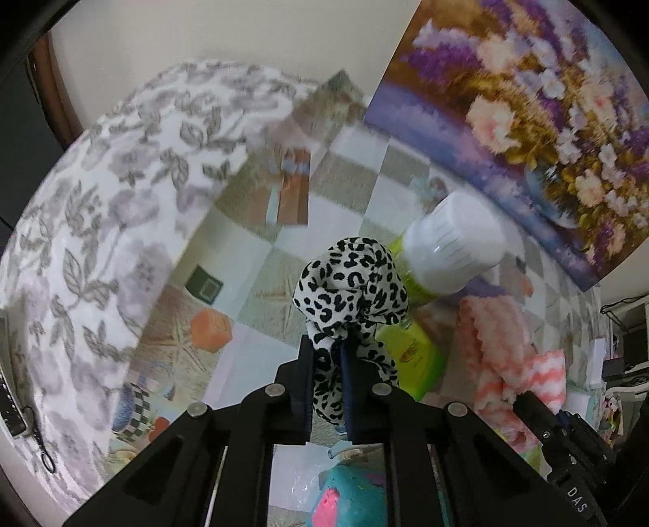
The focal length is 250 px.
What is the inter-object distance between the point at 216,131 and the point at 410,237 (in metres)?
0.24

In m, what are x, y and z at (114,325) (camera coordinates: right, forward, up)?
(-0.172, 0.149, -0.038)

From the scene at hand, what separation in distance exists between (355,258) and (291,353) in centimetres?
9.7

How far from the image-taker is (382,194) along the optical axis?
0.810 feet

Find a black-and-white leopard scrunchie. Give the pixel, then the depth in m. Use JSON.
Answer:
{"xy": [351, 284], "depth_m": 0.112}

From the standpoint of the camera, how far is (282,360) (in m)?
0.17

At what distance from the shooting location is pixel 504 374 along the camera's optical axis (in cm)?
12.8

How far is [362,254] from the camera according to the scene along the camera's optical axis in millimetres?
116

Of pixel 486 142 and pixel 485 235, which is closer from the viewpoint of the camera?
pixel 485 235

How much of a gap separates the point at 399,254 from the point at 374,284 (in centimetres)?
6.5

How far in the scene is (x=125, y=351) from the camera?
5.73 inches

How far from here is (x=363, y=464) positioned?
160 millimetres

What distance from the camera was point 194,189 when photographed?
0.666 ft

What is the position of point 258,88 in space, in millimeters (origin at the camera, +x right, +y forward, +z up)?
(-93, 272, 273)

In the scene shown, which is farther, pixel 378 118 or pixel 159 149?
pixel 378 118

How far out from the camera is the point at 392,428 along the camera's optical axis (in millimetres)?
62

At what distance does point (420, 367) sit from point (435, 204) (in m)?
0.19

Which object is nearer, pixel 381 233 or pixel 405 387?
pixel 405 387
